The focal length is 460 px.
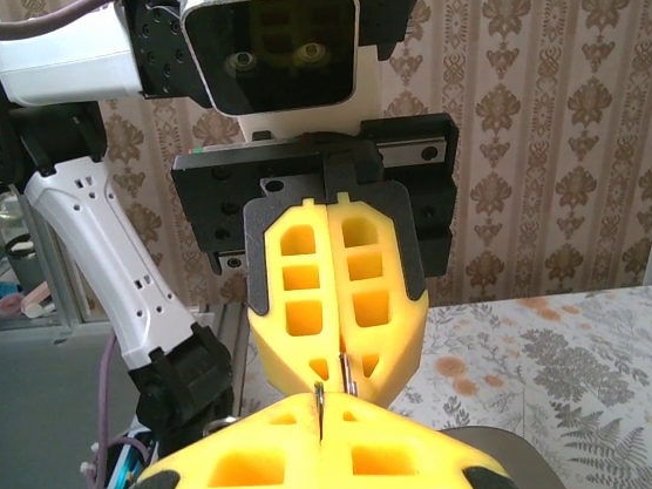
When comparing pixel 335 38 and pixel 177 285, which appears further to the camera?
pixel 177 285

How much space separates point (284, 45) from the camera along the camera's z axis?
11.5cm

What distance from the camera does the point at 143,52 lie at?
0.26 metres

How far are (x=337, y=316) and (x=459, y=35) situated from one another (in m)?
0.63

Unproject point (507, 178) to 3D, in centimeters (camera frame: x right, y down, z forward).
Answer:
(29.0, -10.5, 73.8)

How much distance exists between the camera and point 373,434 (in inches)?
2.87

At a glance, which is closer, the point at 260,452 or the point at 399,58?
the point at 260,452

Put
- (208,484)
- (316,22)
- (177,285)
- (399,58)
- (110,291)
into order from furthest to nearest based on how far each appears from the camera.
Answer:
(177,285) > (399,58) > (110,291) > (316,22) > (208,484)

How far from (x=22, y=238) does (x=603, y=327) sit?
0.96 meters

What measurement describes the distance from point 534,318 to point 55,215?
64.0cm

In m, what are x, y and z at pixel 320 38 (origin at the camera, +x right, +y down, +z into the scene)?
(-0.001, -0.052, 0.114)

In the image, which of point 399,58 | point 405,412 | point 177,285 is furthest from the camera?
point 177,285

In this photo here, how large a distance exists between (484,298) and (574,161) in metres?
0.27

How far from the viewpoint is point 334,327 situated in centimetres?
12.4

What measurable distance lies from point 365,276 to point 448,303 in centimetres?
72.5

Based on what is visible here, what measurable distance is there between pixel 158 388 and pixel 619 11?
0.77m

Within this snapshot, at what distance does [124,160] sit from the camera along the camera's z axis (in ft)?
2.22

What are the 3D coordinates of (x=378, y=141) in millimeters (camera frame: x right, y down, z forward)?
(19, -38, 167)

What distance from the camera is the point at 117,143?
66.8cm

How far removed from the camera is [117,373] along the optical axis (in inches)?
24.92

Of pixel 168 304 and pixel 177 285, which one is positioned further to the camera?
pixel 177 285

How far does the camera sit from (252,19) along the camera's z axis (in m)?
0.11

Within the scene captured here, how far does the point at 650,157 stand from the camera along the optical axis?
0.74 meters
